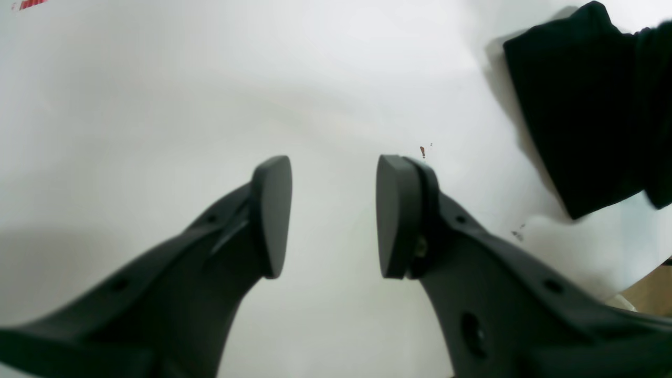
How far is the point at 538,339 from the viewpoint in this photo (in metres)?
0.053

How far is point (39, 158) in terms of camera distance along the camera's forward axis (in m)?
0.193

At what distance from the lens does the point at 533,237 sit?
275 millimetres

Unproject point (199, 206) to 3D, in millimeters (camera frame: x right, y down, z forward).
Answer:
(-106, 11, 212)

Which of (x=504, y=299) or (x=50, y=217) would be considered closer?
(x=504, y=299)

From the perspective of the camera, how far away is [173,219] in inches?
8.17

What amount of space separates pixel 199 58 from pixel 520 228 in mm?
318

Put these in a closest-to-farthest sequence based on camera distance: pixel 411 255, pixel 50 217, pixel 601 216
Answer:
pixel 411 255
pixel 50 217
pixel 601 216

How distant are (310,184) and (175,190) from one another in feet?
0.327

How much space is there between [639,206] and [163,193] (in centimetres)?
47.8

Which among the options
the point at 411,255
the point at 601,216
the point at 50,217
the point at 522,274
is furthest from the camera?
the point at 601,216

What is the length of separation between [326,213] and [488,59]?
0.720ft

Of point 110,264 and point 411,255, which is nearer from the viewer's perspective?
point 411,255

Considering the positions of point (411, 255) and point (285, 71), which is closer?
point (411, 255)

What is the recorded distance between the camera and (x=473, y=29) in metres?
0.276

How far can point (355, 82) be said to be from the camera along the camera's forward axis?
0.808 ft

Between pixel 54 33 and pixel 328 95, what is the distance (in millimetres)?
203

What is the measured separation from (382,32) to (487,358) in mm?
262

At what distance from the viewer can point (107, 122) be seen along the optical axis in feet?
0.669

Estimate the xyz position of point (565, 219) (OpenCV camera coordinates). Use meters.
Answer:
(0.226, 0.028, 0.286)

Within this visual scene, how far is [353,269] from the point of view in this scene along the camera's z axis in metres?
0.234

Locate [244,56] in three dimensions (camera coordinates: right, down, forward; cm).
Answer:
(-7.8, -10.9, 22.8)

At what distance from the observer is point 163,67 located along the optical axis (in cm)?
21.5
